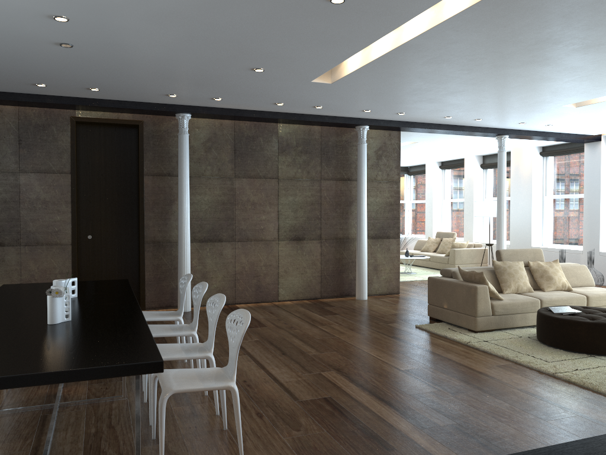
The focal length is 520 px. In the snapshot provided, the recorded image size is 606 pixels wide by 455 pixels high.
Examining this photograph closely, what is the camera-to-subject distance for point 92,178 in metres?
7.72

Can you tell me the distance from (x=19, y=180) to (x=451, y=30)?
19.4 feet

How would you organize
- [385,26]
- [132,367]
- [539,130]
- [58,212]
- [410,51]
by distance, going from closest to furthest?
[132,367]
[385,26]
[410,51]
[58,212]
[539,130]

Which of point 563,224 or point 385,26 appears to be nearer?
point 385,26

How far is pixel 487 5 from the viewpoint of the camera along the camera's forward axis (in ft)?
12.8

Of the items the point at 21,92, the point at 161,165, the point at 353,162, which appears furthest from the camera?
the point at 353,162

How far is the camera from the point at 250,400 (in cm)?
406

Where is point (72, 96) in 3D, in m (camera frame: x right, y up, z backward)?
(-3.07, 1.74, -6.99)

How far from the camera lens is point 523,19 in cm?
420

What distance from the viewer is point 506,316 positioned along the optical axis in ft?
21.0

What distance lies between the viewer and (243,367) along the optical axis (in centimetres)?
493

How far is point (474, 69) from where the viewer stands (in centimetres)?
566

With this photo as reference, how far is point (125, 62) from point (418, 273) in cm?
885

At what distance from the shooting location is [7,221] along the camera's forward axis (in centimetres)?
713

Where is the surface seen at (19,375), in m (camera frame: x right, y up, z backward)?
(-1.26, -0.66, -2.34)

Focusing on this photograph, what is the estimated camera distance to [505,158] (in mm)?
9805

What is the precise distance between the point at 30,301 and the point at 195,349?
151 cm

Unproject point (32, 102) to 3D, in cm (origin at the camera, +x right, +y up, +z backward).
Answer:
(-353, 163, -684)

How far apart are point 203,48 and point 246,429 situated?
3.39m

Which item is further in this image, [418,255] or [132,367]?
[418,255]

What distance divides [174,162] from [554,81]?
5.25 metres

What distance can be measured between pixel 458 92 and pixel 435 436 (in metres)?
4.69

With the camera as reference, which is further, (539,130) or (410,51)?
(539,130)
